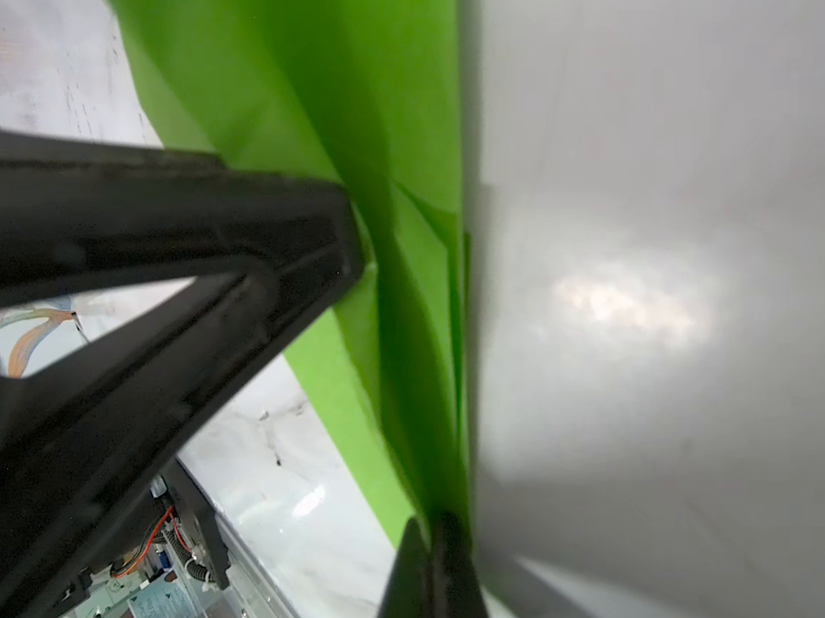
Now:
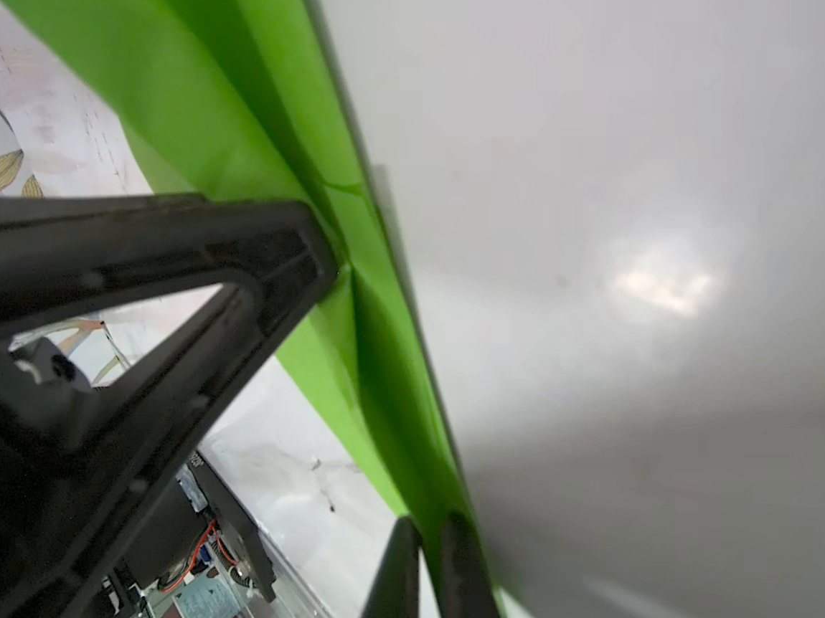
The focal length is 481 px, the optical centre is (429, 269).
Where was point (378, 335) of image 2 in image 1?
moved
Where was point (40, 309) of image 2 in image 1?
moved
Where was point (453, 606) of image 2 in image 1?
on the gripper
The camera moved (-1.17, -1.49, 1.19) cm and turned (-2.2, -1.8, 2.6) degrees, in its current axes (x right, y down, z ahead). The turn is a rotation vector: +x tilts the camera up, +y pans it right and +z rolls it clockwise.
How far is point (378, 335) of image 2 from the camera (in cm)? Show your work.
Same point in image 1: it moved, so can't triangulate
Estimated depth ≈ 8.3 cm
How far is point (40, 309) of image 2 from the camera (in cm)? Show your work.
Same point in image 1: it moved, so can't triangulate
Estimated depth ≈ 6.3 cm
